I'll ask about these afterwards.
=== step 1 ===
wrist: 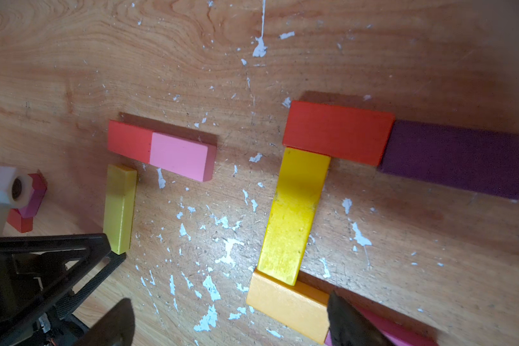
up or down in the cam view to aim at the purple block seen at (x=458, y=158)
up
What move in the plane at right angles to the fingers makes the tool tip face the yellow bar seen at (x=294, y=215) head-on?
right 43 mm and up 4 mm
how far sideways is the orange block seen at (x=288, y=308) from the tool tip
right 41 mm
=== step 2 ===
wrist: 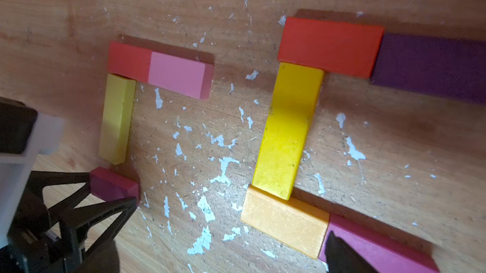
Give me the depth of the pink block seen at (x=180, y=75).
~205 mm
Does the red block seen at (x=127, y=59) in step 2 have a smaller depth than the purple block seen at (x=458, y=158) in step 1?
no
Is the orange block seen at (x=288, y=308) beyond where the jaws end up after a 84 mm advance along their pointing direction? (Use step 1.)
no
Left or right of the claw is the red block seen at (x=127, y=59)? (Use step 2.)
left
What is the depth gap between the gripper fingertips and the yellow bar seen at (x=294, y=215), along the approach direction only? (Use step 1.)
~64 mm
